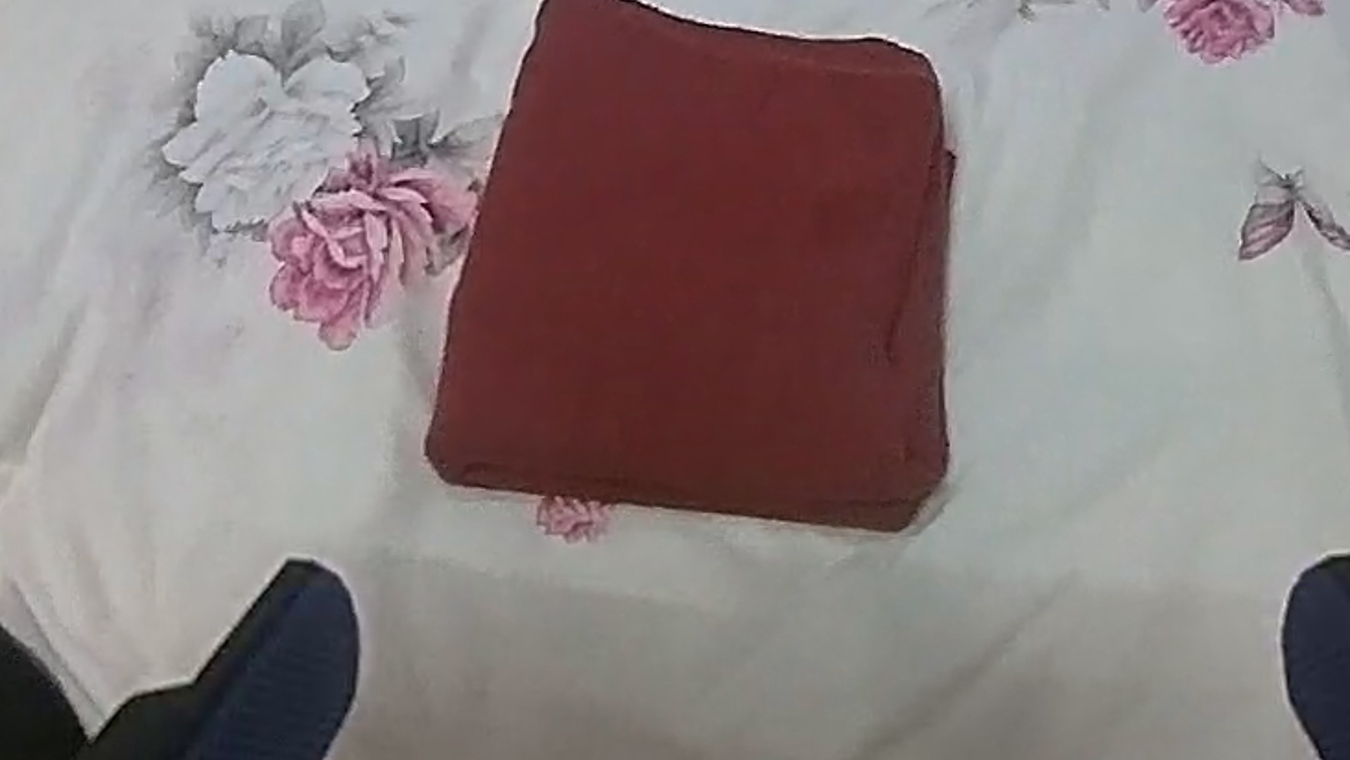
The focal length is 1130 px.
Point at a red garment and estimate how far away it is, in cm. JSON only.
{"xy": [699, 279], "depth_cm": 54.0}
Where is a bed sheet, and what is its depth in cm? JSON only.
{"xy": [63, 321], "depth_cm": 51.3}
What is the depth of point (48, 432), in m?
0.477
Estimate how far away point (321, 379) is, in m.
0.514
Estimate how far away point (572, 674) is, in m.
0.452
